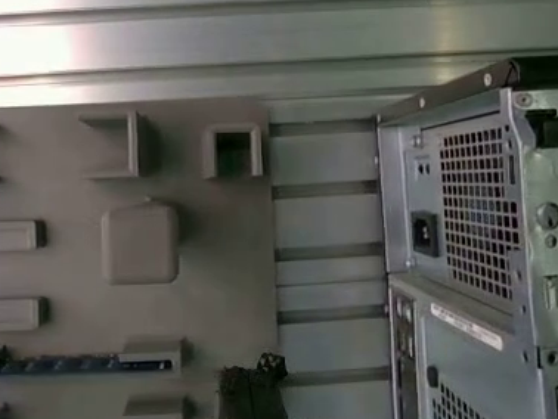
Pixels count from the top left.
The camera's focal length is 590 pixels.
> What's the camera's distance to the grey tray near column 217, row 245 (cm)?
The grey tray near column 217, row 245 sits about 36.5 cm away.
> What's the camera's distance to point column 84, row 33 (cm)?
Point column 84, row 33 sits about 35.2 cm away.
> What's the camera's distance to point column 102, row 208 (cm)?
Point column 102, row 208 sits about 35.3 cm away.
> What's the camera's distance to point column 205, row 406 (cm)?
Point column 205, row 406 sits about 36.6 cm away.
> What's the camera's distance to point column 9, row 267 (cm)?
Point column 9, row 267 sits about 34.7 cm away.
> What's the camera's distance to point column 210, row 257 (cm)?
Point column 210, row 257 sits about 36.4 cm away.
